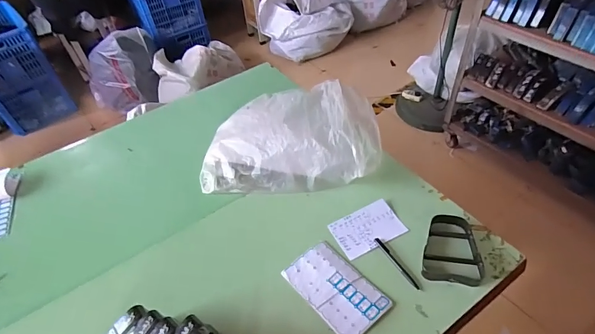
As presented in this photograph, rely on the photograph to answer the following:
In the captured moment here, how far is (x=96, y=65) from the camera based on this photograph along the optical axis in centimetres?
219.5

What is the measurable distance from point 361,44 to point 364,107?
183.0 cm

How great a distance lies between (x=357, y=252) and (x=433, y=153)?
54.83 inches

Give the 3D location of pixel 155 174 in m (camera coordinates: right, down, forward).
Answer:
(-0.493, 0.027, 1.301)

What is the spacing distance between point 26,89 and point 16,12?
1.703 ft

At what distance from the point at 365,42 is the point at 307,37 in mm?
458

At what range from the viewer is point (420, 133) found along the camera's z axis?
206.0cm

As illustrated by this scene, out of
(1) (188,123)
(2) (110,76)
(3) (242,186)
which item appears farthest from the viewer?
(2) (110,76)

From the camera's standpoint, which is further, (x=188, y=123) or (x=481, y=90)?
(x=481, y=90)

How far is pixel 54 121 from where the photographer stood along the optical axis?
2391mm

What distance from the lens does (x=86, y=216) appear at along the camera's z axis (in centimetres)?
117.3

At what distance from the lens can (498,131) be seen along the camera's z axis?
177.1cm

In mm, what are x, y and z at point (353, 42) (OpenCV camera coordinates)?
(404, -900, 2693)

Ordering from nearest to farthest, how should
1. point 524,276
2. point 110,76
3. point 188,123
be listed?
point 188,123 → point 524,276 → point 110,76

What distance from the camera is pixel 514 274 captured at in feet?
2.453

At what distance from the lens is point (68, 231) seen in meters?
1.129

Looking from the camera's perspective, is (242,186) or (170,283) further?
(242,186)

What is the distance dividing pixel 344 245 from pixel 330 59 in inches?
80.94

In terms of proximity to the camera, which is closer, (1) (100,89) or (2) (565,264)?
(2) (565,264)

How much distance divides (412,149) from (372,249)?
139.4 centimetres

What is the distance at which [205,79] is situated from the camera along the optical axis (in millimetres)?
2103

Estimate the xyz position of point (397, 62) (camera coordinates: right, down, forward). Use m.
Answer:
(0.672, -0.701, 2.507)

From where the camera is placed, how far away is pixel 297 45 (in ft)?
8.325
